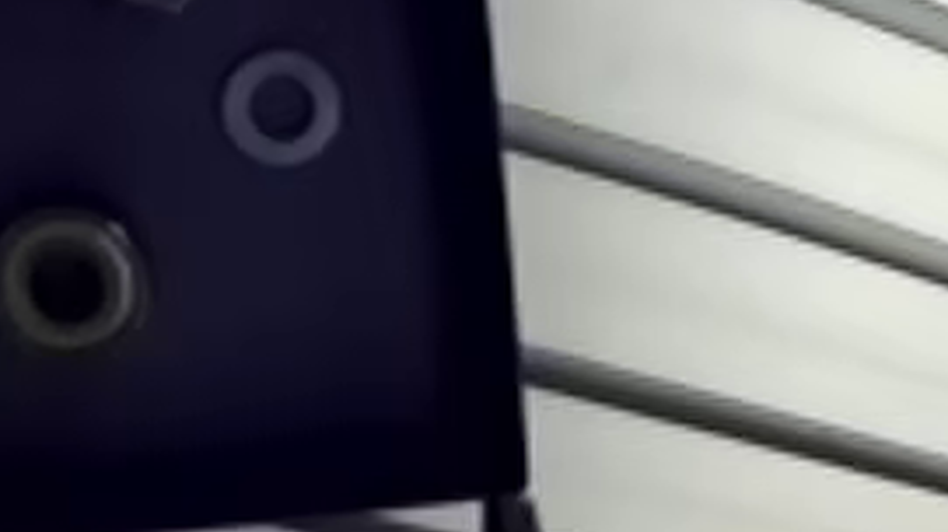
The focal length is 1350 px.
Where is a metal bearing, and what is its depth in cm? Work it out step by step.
Location: (278, 138)
Edge pixels: (222, 108), (341, 108)
Apparent span = 341 - 222 = 119 px
Actual span ~ 2.3 cm
Distance from the camera = focal length * actual span / apparent span = 1350 * 2.3 / 119 = 26.1 cm
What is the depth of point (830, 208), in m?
0.287
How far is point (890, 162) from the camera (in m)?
0.276
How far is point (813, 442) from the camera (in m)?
0.310
